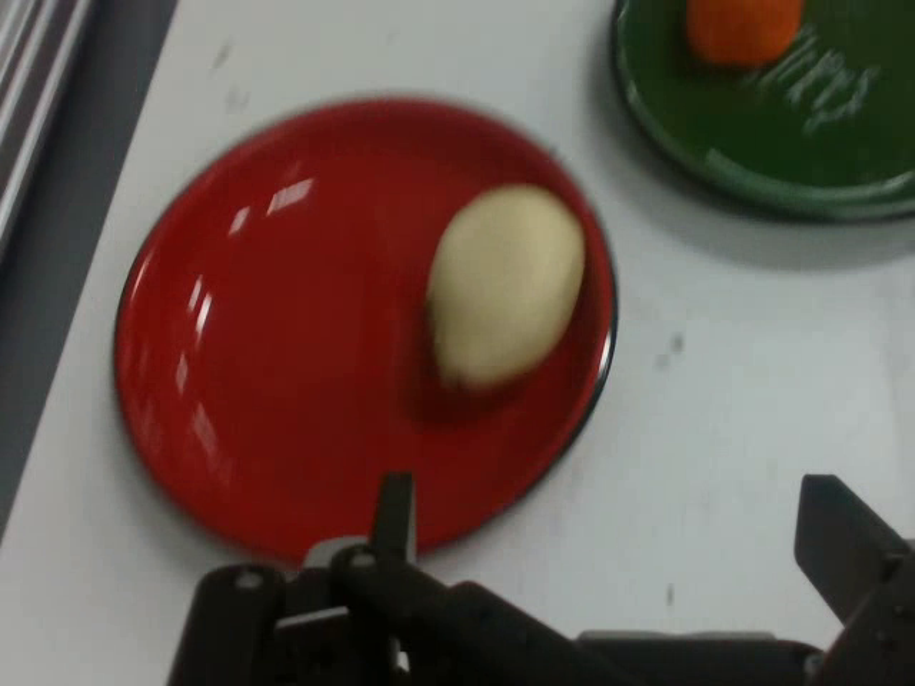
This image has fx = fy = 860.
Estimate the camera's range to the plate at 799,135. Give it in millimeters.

In camera coordinates, the plate at 799,135 has a depth of 457 millimeters.

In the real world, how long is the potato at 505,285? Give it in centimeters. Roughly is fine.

The estimated length of the potato at 505,285 is 10 centimeters.

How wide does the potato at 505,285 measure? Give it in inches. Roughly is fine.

The width of the potato at 505,285 is 3 inches.

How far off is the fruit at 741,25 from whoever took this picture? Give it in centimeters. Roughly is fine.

The distance from the camera to the fruit at 741,25 is 46 centimeters.

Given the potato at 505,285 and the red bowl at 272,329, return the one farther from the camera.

Between the potato at 505,285 and the red bowl at 272,329, the more distant from the lens is the red bowl.

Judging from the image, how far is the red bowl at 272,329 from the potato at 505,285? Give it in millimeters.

The red bowl at 272,329 and the potato at 505,285 are 137 millimeters apart.

